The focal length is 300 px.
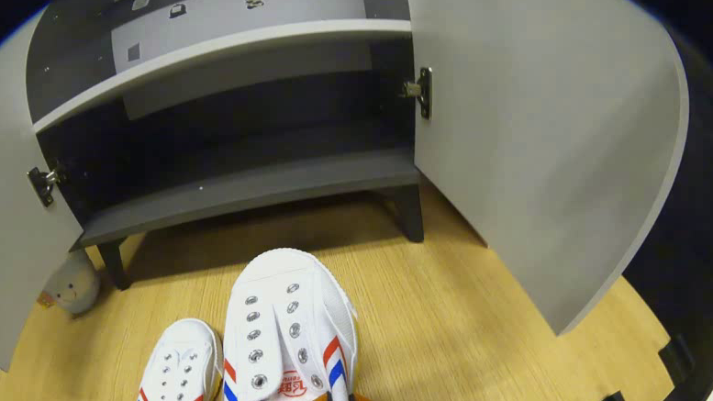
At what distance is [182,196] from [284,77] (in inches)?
14.32

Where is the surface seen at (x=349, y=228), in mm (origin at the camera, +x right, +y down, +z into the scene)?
(-11, 49, 452)

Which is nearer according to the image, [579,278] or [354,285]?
[579,278]

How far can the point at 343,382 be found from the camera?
0.112 m

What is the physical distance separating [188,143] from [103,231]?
32.2cm

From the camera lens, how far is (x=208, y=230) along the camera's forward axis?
458mm

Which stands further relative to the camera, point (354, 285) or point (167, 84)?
point (167, 84)

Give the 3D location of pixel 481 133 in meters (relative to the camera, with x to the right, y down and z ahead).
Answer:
(0.096, -0.063, 0.208)

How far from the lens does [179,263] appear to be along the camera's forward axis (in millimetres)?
386

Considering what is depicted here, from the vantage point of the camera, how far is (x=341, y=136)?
1.537 feet

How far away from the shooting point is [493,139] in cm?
19.6

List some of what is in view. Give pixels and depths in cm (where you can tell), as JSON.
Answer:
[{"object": "floor", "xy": [484, 335], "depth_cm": 26.9}, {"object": "larger-looking shoe", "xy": [288, 339]}]

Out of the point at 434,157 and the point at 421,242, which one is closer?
the point at 434,157

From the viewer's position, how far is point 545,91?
133 mm

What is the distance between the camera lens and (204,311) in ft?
0.997

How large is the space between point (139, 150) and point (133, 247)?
0.787ft

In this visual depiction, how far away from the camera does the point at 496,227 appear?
21.0 centimetres

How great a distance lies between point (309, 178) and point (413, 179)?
0.393 ft
